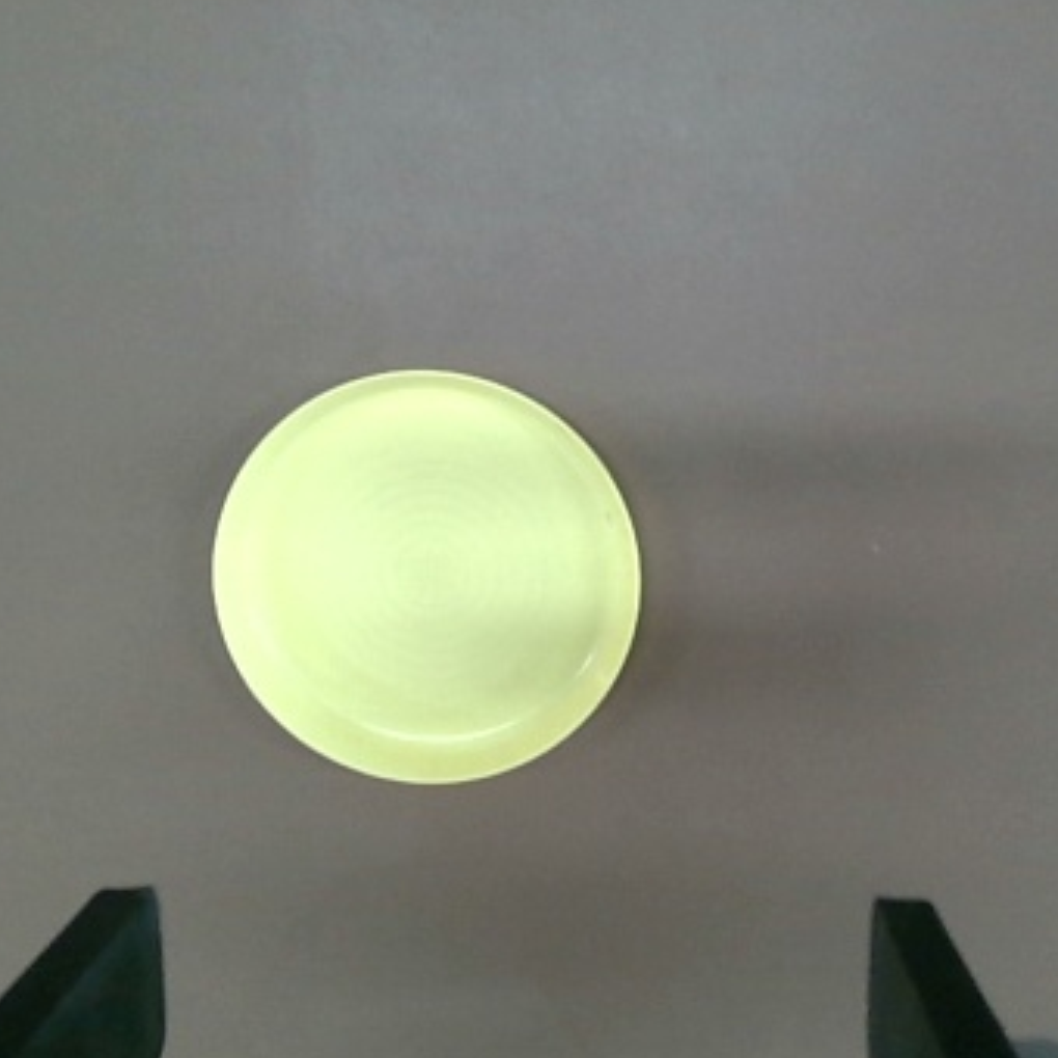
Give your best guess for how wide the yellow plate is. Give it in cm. 18.6 cm
